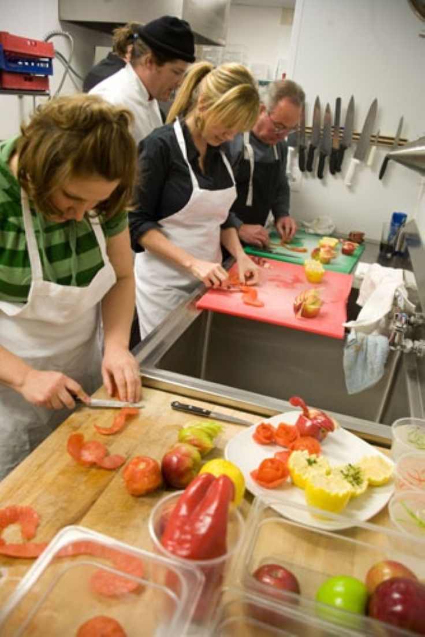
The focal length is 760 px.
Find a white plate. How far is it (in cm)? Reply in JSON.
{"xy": [287, 491], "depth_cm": 121.5}
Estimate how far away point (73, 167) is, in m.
1.219
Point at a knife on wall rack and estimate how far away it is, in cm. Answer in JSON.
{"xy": [313, 136], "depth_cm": 278.7}
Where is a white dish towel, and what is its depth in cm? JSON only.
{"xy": [379, 298], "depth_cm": 186.3}
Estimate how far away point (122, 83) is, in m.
2.266
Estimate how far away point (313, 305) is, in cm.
178.8
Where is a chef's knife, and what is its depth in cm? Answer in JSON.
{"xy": [362, 143], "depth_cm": 273.7}
